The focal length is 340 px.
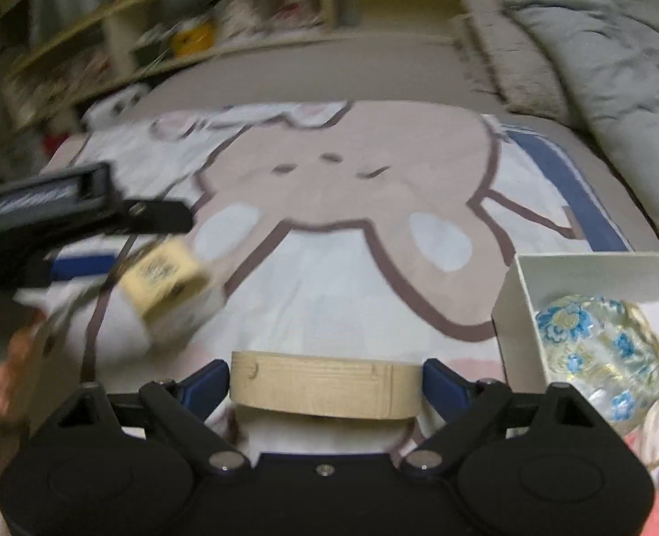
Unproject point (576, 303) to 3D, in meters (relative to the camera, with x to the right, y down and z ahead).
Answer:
(0.139, 0.019, 0.152)

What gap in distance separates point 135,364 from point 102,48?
129.5 centimetres

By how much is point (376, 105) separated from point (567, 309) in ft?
1.11

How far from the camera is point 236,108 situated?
43.1cm

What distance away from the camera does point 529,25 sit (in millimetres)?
420

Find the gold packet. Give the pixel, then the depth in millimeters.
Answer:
(165, 283), 191 millimeters

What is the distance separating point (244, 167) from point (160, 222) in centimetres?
20.6

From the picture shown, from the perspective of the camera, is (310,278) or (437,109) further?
(437,109)

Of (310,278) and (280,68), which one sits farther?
(280,68)

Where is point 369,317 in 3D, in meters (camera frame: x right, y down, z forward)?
(0.024, 0.029, 0.199)

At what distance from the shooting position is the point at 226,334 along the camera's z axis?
0.639ft

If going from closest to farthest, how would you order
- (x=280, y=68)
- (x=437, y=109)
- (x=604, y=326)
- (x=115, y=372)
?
(x=604, y=326), (x=115, y=372), (x=437, y=109), (x=280, y=68)

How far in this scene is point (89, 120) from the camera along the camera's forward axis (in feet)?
2.38

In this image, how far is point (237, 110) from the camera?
0.42 meters

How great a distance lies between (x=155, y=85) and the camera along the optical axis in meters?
0.86

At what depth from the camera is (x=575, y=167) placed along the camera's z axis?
0.31 metres

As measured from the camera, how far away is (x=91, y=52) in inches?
32.85

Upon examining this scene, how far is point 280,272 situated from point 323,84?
1.503 feet
